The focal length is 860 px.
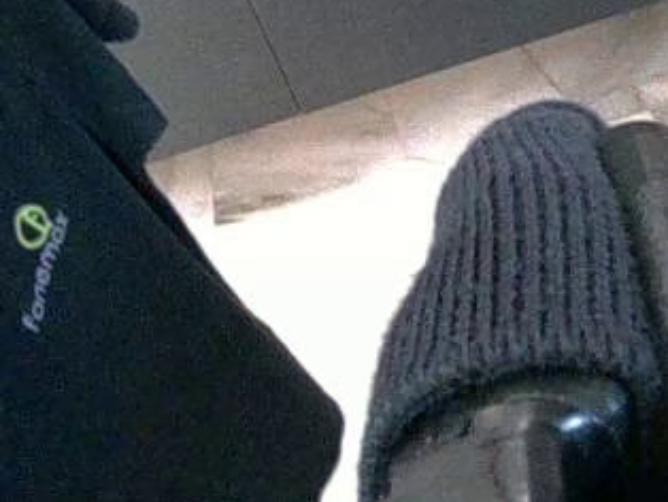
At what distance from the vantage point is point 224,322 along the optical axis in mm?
619

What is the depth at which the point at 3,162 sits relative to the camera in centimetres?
44.3

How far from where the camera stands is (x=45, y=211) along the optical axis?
466mm

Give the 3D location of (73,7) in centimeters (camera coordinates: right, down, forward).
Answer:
(-14.3, -13.7, 49.3)

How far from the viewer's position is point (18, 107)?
1.497 feet

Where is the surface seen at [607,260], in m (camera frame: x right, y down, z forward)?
(0.021, 0.001, 0.065)

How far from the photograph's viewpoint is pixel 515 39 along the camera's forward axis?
959 mm

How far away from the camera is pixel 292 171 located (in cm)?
128.2

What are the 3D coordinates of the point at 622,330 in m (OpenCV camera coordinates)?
(0.022, 0.006, 0.064)

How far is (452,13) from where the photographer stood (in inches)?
36.61

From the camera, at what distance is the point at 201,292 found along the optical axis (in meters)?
0.598

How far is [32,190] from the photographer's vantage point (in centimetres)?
45.8
